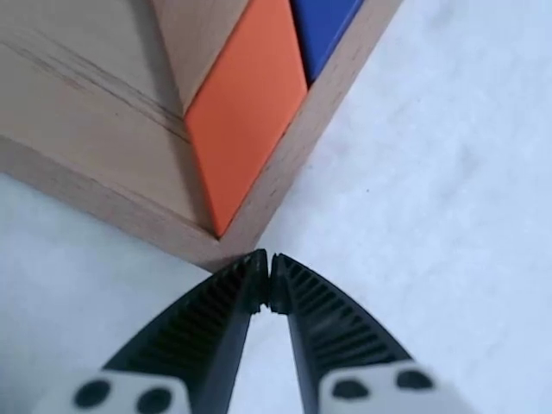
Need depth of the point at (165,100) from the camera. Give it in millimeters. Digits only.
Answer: 109
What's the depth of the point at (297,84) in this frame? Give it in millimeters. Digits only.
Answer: 106
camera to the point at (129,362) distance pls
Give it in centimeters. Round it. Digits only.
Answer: 8
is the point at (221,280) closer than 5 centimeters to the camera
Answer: No.
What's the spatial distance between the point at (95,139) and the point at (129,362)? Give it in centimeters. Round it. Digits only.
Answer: 6
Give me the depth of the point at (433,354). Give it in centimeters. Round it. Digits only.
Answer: 14
